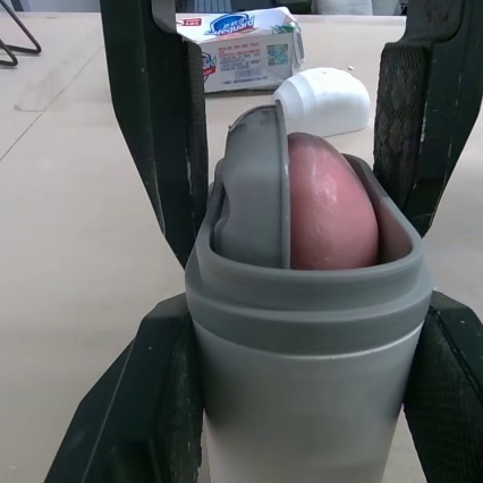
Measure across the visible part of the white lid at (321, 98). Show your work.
True size ≈ 4.4 cm
Opposite edges: (316, 69), (328, 137)
Apparent size = sqrt((328 - 316)^2 + (137 - 69)^2) = 69 px
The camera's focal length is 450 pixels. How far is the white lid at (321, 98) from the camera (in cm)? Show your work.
Depth = focal length * true size / apparent size = 450 * 4.4 / 69 = 28.7 cm
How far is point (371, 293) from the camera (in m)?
0.063
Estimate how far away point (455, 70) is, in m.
0.077
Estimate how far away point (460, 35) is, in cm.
7.5
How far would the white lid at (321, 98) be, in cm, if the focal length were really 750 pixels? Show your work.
Depth = focal length * true size / apparent size = 750 * 4.4 / 69 = 47.8 cm
